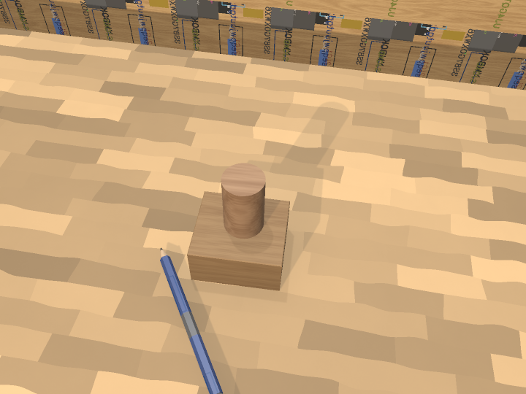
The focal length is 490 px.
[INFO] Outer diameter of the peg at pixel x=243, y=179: 0.028 meters
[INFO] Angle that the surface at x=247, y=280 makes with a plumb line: 0°
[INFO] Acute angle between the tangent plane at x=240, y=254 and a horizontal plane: 0°
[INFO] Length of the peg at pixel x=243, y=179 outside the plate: 0.045 meters
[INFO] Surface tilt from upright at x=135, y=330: 90°
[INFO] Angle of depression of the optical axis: 50°
